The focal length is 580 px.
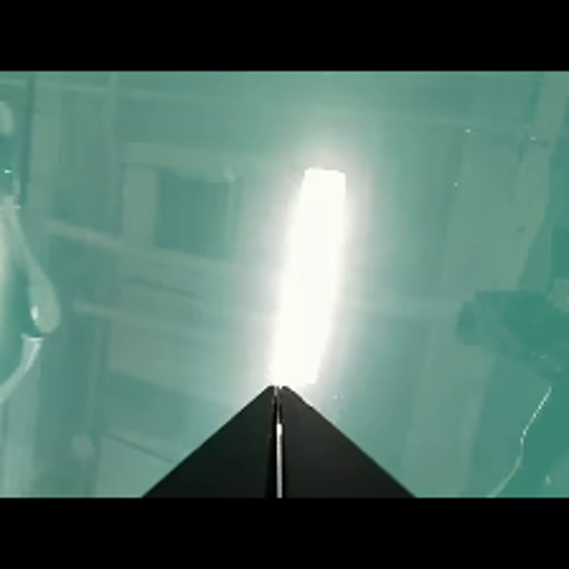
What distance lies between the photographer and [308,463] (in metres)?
0.118

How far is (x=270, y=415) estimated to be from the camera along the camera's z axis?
0.144 m

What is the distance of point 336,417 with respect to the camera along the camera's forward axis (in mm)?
371

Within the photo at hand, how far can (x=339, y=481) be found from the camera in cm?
10.9

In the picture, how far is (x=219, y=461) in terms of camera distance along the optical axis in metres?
0.118

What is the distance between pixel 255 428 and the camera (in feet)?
0.445

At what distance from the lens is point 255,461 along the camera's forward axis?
119mm

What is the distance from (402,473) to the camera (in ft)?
1.172
